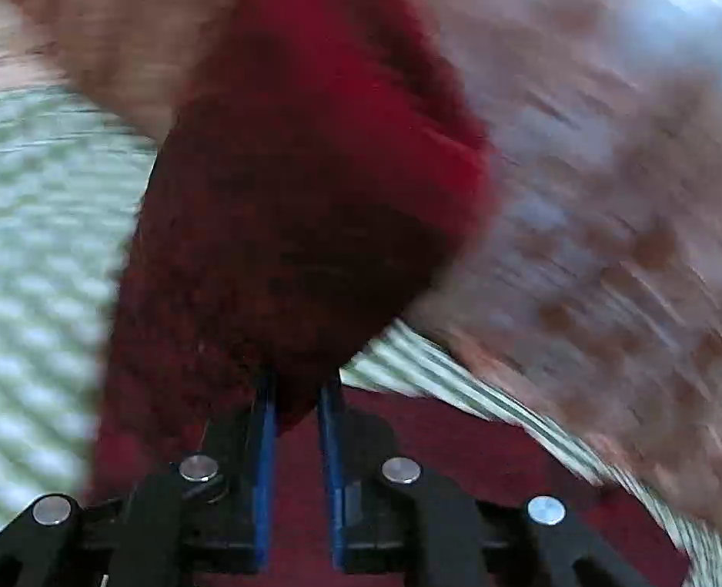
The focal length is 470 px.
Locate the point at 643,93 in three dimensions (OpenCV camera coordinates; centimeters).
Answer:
(22.3, -14.5, 29.3)

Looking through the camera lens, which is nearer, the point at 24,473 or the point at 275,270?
the point at 275,270

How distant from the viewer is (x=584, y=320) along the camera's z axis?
458mm

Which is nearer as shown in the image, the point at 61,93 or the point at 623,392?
the point at 61,93

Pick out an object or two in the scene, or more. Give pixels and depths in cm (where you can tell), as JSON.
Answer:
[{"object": "brown-patterned curtain", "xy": [640, 226], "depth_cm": 40.0}, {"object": "red fabric", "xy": [293, 179]}]

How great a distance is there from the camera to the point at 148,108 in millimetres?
408

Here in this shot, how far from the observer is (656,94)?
293mm

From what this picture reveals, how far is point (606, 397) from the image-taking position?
19.67 inches

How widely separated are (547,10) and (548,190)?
0.144 meters

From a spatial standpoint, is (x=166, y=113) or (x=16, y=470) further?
(x=166, y=113)

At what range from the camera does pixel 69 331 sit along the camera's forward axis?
237 mm

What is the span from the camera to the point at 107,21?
0.360 metres

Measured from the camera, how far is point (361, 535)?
0.219ft

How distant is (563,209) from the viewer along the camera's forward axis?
370 mm

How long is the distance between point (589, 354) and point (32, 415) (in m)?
0.504

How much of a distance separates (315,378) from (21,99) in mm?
416

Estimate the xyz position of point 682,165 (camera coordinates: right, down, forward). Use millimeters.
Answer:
(274, -99, 320)

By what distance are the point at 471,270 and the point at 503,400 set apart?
0.137m
